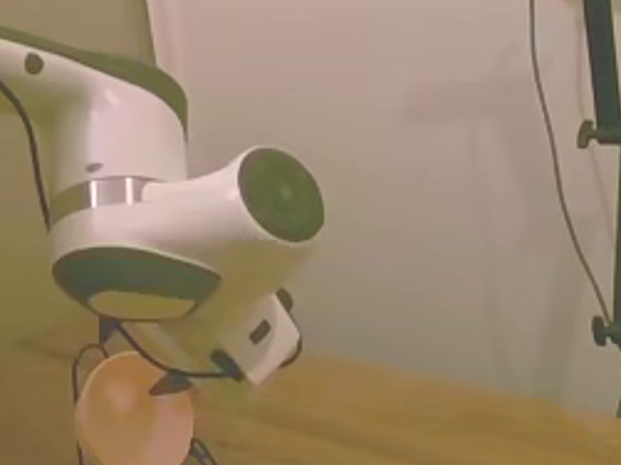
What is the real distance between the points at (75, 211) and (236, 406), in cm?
25.3
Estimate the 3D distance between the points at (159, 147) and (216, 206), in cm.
6.4
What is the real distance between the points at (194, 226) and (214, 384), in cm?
22.5
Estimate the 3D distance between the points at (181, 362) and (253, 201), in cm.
24.3
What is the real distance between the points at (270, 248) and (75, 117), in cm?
15.7
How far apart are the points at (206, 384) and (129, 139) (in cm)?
25.5
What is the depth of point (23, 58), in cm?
60.1
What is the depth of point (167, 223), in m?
0.602
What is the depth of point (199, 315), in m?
0.696
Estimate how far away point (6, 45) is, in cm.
59.3
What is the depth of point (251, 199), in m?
0.602
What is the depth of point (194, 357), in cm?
78.1
